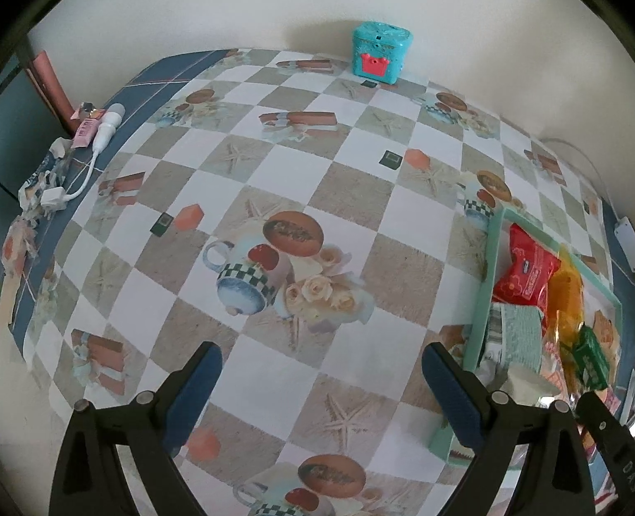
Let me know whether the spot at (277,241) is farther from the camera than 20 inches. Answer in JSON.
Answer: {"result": false}
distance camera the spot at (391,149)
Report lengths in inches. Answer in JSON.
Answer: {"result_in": 10.1}
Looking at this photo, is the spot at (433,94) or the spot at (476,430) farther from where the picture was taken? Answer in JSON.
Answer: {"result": "spot at (433,94)"}
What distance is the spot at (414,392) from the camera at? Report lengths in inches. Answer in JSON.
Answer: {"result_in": 6.5}
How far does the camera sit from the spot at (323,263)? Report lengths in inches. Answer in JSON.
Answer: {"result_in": 8.1}
